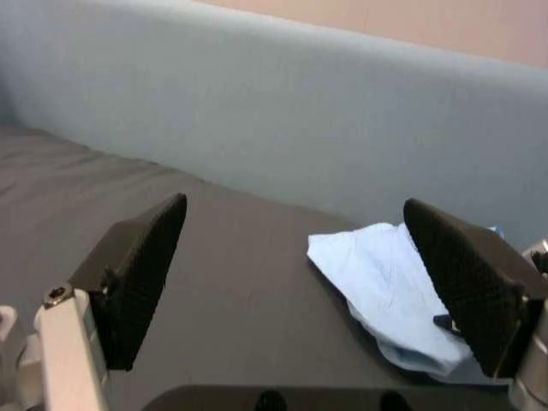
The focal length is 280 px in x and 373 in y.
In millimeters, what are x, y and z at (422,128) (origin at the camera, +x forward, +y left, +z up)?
(707, -382, 148)

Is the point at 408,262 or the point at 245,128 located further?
the point at 245,128

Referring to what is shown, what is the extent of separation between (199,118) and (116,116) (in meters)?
0.269

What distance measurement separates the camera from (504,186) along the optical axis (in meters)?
0.708

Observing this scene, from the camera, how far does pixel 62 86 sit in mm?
859

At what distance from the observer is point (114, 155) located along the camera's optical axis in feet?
2.803

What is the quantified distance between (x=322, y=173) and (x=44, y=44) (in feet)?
2.859

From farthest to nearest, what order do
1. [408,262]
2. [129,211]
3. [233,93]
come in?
[233,93] → [129,211] → [408,262]

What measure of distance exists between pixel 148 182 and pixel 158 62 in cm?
26.4

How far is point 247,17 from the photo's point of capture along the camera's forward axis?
0.736m

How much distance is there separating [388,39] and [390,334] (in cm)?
55.3

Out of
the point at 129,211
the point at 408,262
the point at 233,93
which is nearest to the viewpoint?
the point at 408,262

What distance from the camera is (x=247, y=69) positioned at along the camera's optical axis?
2.452ft

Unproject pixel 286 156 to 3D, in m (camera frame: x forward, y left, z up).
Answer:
(0.788, -0.041, 0.106)

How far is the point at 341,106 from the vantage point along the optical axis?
0.729 meters

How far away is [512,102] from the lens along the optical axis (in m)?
0.657

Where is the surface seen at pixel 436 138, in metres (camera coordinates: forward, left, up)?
(0.707, -0.417, 0.130)

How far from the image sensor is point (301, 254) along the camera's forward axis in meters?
0.590

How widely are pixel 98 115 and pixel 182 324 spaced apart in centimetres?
69.4

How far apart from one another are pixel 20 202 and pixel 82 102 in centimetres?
38.7

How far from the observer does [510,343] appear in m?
0.080

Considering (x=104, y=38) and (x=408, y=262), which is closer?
(x=408, y=262)

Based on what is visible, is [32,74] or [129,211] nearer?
[129,211]
